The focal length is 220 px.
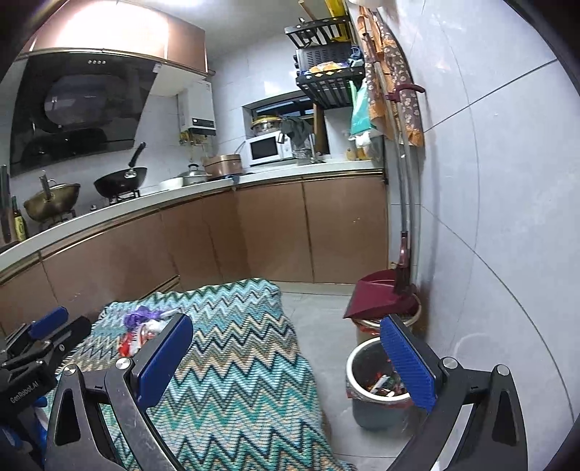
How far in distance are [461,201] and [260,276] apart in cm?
131.2

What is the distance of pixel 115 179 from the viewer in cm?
77.6

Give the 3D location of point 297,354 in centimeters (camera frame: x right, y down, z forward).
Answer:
(2.1, 19.2, 38.5)

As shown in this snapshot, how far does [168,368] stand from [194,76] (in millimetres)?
1760

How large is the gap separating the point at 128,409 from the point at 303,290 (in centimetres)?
142.8

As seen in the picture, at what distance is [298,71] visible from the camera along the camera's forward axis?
1.007 metres

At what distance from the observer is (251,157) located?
70.27 inches

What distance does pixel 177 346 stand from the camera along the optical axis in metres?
0.086

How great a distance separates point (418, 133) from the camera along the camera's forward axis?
61.2 centimetres

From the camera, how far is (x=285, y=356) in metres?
0.369

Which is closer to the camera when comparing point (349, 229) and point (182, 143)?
point (349, 229)

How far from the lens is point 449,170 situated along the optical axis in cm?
43.8

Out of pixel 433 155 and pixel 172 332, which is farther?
pixel 433 155

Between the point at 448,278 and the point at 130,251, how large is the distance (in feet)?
3.514

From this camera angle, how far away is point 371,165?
39.66 inches

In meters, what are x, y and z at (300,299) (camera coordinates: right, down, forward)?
(0.090, 0.301, 1.393)

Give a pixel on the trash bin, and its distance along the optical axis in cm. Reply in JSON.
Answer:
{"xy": [363, 409], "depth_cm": 51.3}

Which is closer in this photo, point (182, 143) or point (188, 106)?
point (188, 106)
